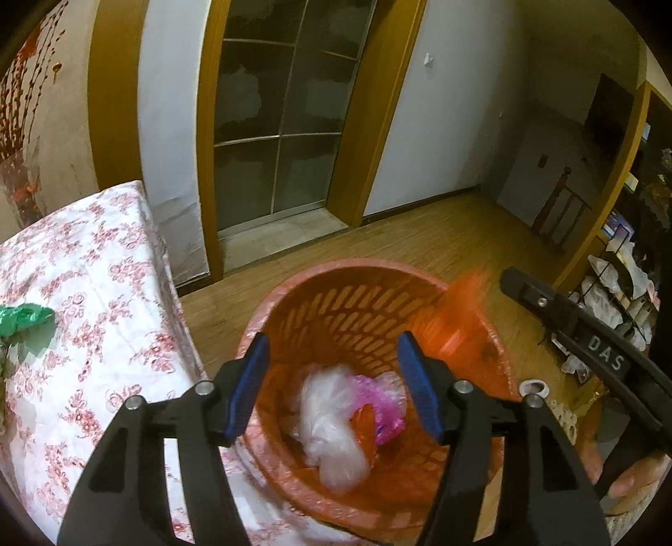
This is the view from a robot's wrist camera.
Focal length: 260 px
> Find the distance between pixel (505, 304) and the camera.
About 1541 mm
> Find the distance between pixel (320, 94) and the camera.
About 1165 mm
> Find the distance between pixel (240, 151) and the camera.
About 1115 mm
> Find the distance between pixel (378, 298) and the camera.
About 330 mm
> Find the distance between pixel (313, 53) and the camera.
About 940 mm
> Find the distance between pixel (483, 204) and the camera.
About 3012 mm
